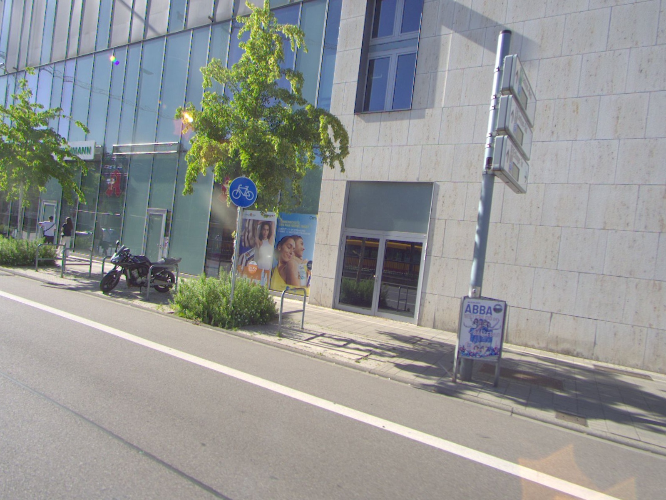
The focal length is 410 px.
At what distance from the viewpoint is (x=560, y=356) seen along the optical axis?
28.8 feet

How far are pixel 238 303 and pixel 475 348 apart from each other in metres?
4.76

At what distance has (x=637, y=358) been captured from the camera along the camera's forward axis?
8447 millimetres

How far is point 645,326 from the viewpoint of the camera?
332 inches

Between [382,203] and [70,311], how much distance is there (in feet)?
25.3

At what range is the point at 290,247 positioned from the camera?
1287 centimetres

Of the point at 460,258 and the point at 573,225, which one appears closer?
the point at 573,225

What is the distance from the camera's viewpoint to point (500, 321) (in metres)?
6.21

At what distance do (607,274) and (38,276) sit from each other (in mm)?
14656

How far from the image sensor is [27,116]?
545 inches

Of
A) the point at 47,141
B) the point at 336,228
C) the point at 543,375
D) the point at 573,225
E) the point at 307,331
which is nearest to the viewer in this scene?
the point at 543,375

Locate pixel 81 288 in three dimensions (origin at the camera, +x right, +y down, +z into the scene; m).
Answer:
(-6.62, 0.97, 10.51)

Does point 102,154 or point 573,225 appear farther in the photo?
point 102,154

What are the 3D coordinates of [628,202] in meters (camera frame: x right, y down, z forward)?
(6.02, -0.92, 8.68)

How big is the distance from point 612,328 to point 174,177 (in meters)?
14.4

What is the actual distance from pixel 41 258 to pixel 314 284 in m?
9.77

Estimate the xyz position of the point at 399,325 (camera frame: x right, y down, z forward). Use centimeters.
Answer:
(163, 180, 1024)

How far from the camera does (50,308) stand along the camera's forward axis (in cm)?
735

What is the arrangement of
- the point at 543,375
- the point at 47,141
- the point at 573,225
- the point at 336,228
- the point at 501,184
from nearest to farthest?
the point at 543,375, the point at 573,225, the point at 501,184, the point at 336,228, the point at 47,141

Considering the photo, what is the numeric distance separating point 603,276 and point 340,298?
247 inches

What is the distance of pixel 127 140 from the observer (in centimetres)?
1717

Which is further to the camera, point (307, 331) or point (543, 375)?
point (307, 331)

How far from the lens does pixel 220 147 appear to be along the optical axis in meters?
8.37
